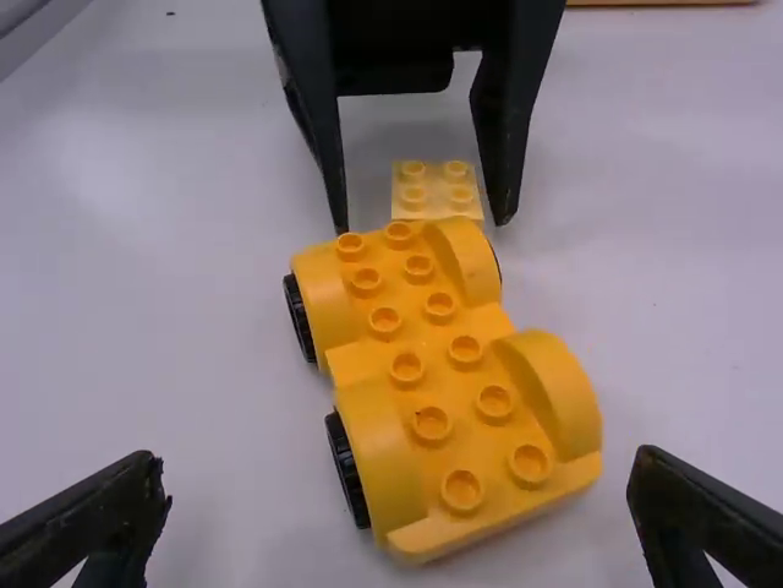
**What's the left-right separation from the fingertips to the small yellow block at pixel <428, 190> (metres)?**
Right: 0.012 metres.

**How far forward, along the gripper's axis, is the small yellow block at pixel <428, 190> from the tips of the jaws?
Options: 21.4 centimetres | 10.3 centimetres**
10.3 centimetres

